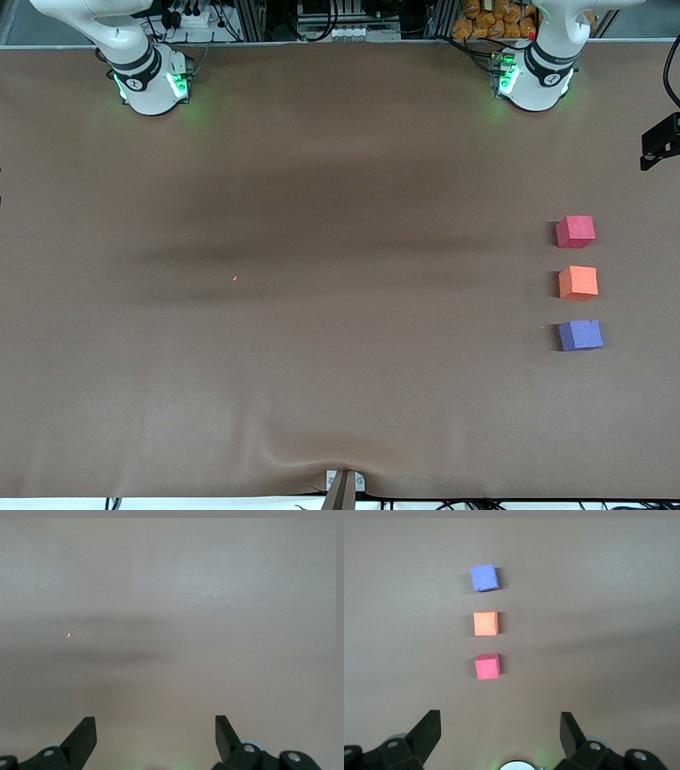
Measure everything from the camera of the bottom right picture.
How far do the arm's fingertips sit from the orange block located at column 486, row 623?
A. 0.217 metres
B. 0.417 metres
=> B.
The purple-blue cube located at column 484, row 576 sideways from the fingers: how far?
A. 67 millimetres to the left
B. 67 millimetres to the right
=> A.
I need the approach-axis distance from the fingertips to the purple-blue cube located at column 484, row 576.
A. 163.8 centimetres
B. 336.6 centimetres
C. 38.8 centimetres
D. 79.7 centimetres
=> C.
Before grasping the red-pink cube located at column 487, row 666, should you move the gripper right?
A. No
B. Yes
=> A.
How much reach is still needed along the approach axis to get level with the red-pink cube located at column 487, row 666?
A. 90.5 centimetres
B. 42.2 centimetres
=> B.
